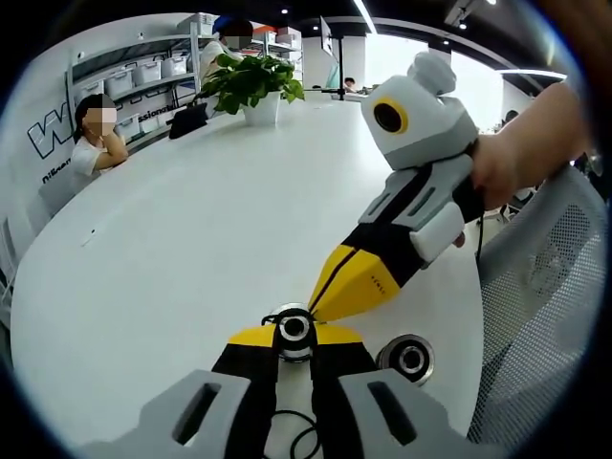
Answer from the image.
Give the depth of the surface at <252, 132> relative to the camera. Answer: 22.9 inches.
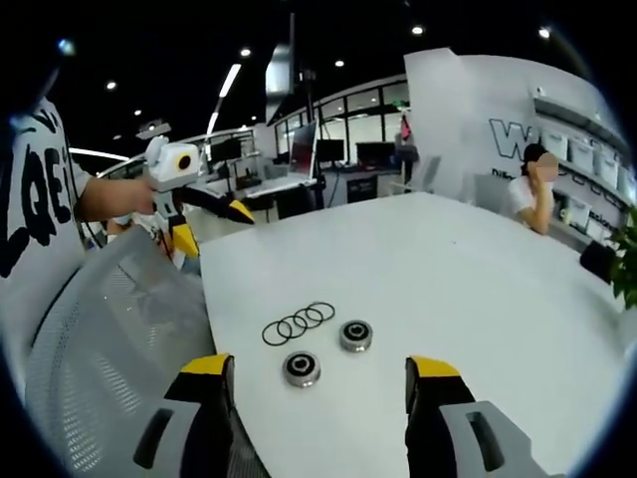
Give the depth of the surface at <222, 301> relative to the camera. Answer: 13.5 inches.
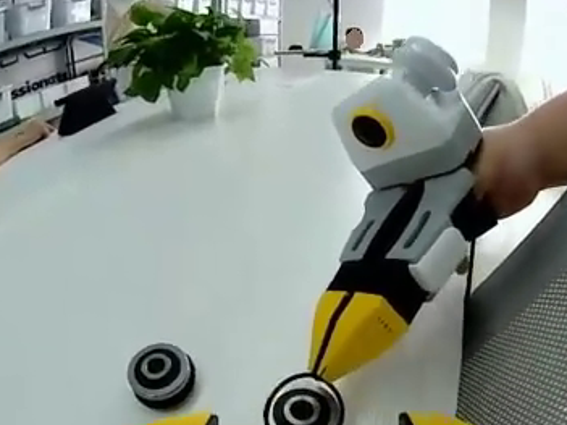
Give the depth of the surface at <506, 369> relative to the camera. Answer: 7.1 inches.
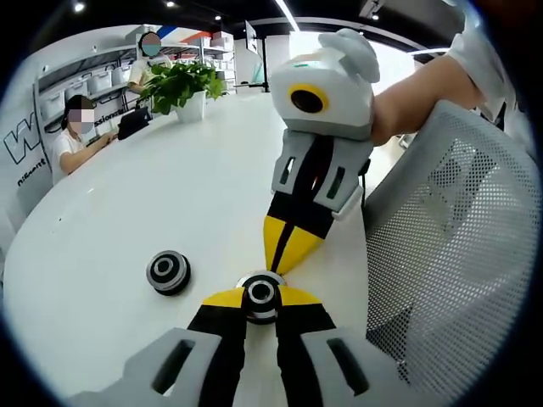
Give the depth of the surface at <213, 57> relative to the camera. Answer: 117.7 inches.
